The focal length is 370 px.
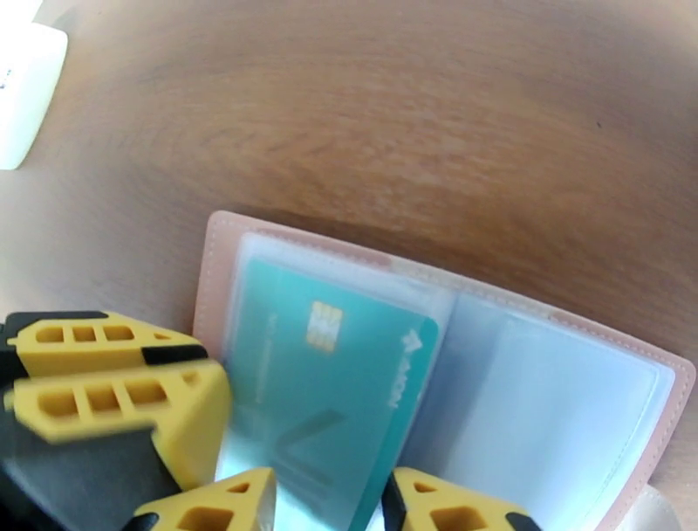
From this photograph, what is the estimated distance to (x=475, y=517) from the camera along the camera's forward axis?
0.064 meters

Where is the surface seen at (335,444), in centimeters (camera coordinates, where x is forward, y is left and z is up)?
(9.1, 0.2, -4.1)

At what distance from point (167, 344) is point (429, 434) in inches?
2.98

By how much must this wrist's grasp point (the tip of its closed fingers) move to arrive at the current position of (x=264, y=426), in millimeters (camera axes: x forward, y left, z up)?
(10, 25, 9)

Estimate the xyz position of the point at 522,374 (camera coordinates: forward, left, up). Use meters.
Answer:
(0.084, -0.045, -0.022)

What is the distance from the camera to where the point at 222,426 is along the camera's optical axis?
9.0cm

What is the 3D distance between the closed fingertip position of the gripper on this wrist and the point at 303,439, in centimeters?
1.6

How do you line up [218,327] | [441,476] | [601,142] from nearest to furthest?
1. [601,142]
2. [441,476]
3. [218,327]

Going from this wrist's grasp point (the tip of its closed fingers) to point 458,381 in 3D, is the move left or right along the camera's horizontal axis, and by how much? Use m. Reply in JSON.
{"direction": "right", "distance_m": 0.027}

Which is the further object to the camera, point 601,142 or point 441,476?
point 441,476

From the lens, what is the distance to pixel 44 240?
6.01 inches

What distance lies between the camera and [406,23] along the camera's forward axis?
86 millimetres

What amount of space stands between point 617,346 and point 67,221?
22.8 cm

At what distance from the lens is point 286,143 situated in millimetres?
101

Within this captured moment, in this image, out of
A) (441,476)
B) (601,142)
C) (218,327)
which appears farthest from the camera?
(218,327)

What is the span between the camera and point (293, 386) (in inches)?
3.74

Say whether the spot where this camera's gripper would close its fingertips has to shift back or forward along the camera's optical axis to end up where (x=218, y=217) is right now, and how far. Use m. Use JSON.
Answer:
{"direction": "forward", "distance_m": 0.020}

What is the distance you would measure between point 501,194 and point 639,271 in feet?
0.150

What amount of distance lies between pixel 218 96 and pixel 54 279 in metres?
0.137

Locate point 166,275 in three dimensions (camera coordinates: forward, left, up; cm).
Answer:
(12.1, 6.3, 0.5)

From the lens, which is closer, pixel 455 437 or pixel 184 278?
pixel 455 437

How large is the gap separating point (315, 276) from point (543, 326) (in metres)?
0.059

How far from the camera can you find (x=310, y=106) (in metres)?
0.098

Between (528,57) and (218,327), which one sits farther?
(218,327)

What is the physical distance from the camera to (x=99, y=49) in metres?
0.130

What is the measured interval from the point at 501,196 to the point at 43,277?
227 millimetres

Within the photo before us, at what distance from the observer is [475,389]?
88mm
